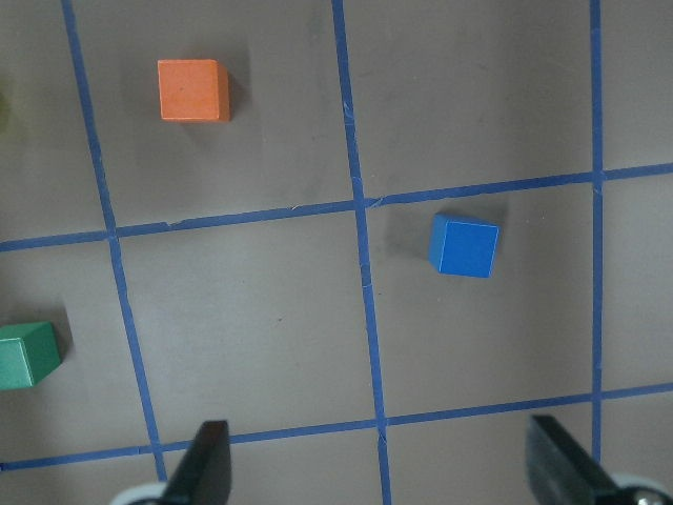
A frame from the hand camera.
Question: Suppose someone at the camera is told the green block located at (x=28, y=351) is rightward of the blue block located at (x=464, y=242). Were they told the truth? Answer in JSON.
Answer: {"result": "no"}

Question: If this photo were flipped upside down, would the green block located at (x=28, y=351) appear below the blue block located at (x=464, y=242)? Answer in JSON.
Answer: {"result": "no"}

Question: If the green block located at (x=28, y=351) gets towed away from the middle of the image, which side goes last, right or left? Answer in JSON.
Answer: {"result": "right"}

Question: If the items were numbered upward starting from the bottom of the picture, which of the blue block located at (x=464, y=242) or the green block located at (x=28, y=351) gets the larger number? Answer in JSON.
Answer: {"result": "the blue block"}

